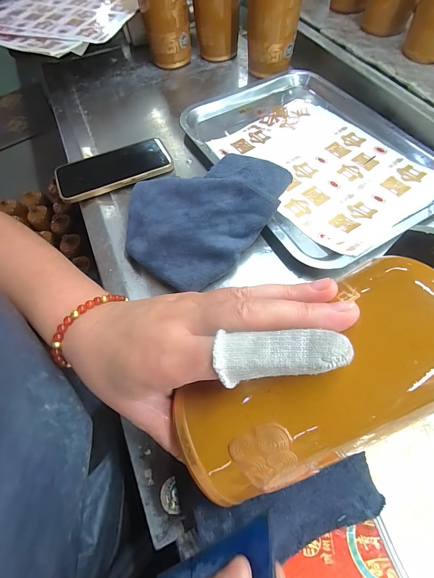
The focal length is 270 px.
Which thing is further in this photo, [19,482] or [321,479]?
[321,479]

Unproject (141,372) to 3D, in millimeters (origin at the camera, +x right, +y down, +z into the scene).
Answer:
(-40, 44, 147)

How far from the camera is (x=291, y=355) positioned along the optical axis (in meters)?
0.120

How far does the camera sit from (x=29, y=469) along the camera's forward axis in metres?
0.147

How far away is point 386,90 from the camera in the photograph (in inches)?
15.06

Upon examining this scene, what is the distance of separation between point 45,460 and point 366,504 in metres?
0.205

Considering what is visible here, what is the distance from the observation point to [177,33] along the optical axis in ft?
1.572

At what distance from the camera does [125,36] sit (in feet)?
1.841

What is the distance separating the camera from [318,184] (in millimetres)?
360

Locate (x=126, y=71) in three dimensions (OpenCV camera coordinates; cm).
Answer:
(-18.4, -45.0, 53.6)

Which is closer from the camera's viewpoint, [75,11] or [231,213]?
[231,213]

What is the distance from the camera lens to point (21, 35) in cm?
46.4

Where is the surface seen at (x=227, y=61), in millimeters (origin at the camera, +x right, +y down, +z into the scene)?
(24, -466, 527)

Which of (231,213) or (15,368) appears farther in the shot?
(231,213)

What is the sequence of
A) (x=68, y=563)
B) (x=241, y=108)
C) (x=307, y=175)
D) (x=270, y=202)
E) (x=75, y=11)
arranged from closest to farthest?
(x=68, y=563), (x=270, y=202), (x=307, y=175), (x=241, y=108), (x=75, y=11)

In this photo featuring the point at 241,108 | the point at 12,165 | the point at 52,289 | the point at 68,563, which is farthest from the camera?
the point at 12,165

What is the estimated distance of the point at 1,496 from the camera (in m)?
0.132

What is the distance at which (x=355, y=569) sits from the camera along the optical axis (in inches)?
7.61

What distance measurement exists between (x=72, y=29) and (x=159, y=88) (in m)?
0.165

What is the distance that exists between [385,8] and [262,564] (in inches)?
31.01

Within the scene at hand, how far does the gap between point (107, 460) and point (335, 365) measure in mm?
225

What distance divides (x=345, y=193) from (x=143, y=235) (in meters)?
0.268

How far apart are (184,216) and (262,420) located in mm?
220
